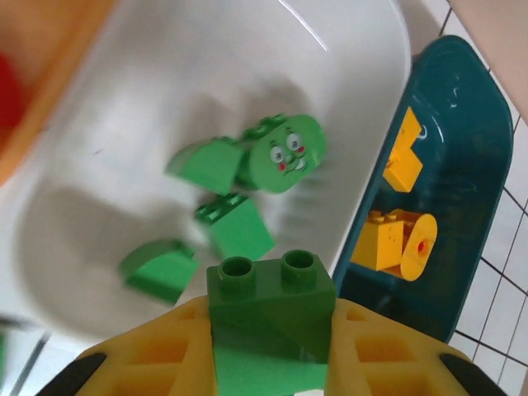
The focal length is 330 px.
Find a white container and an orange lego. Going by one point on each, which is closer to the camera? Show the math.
White container: at (178, 73), depth ≈ 20.1 cm
Orange lego: at (402, 171), depth ≈ 29.1 cm
Compare the depths: 20.1 < 29.1
Closer: white container
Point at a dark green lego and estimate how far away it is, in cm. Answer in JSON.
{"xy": [272, 307], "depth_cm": 7.9}
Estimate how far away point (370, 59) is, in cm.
22.9
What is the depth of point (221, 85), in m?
0.22
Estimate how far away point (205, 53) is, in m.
0.21
